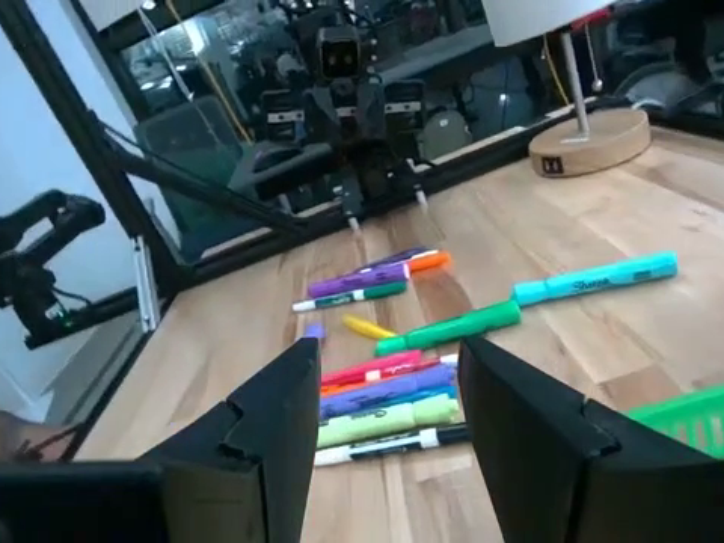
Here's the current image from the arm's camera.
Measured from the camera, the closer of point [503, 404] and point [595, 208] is point [503, 404].
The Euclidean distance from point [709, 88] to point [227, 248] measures 0.688 m.
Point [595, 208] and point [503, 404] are 0.479 m apart.
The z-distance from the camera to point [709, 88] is 0.596 m.
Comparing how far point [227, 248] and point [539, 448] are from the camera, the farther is point [227, 248].
